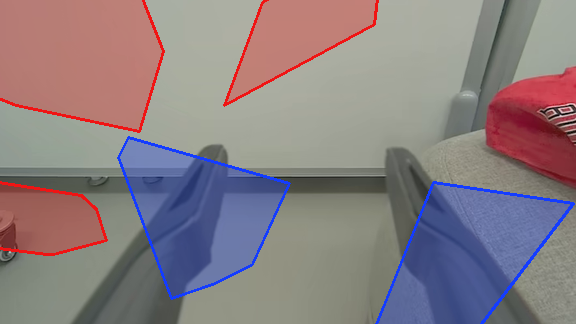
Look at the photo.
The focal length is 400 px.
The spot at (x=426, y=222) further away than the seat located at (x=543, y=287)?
no
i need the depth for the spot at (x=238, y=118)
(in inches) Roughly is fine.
26 in
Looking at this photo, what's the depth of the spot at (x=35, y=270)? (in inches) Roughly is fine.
26 in
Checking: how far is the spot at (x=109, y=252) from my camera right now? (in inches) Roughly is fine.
27 in
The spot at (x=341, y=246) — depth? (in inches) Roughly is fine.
27 in
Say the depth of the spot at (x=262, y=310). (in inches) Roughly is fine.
24 in
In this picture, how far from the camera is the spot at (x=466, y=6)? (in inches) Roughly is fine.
21 in
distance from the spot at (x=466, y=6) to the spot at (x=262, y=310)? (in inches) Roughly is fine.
21 in
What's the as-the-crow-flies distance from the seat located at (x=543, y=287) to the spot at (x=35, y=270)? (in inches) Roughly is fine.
28 in
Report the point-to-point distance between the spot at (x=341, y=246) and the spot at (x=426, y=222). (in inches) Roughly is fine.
24 in
